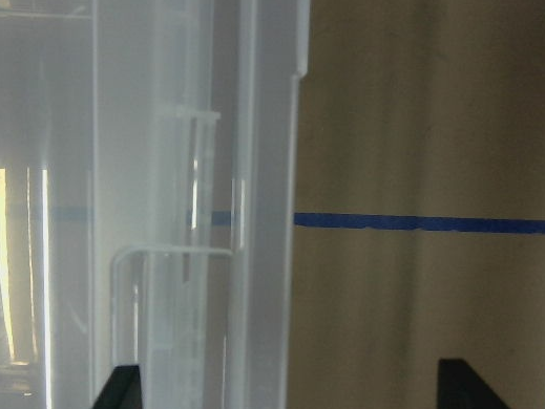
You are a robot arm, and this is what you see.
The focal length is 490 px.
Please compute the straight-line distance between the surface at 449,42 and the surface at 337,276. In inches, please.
6.9 inches
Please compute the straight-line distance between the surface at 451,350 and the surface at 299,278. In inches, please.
4.9 inches
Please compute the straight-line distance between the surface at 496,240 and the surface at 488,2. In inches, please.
6.4 inches
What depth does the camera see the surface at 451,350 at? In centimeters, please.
36.2 centimeters
